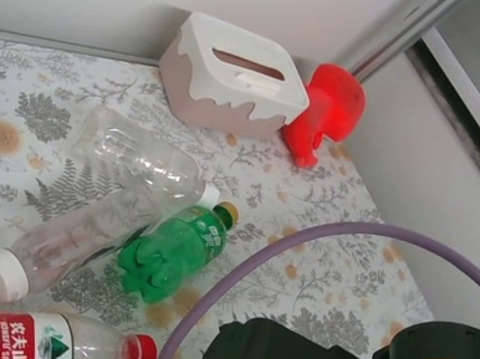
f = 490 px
The green bottle near column 174, row 257 or the red-labelled bottle near column 32, row 348, farther from camera?
Options: the green bottle | the red-labelled bottle

the green bottle

Measure the green bottle near column 174, row 257 to the red-labelled bottle near column 32, row 348, straight line.
Options: 161 millimetres | 255 millimetres

161 millimetres

What does the green bottle near column 174, row 257 measure across?
Options: 57 millimetres | 118 millimetres

57 millimetres

